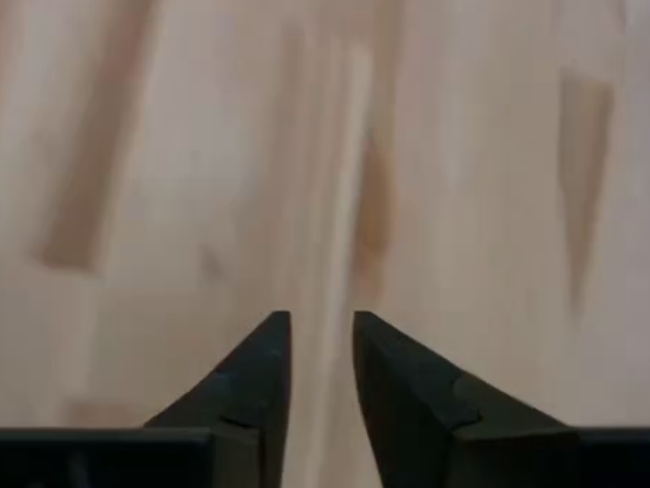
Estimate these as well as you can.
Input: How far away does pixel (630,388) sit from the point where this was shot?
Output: 208mm
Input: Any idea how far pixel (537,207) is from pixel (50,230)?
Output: 192mm
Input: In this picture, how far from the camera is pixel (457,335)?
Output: 186mm
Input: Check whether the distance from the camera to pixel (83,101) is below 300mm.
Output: yep
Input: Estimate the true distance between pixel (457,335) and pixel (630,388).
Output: 87mm
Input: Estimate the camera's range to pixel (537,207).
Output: 209mm
